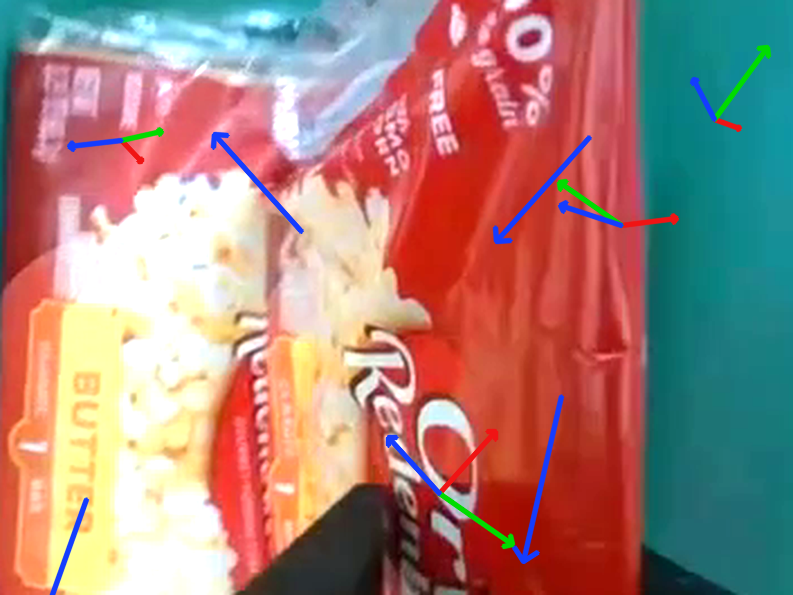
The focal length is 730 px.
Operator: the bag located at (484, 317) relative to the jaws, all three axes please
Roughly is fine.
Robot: About 1mm right, 37mm up and 24mm back.
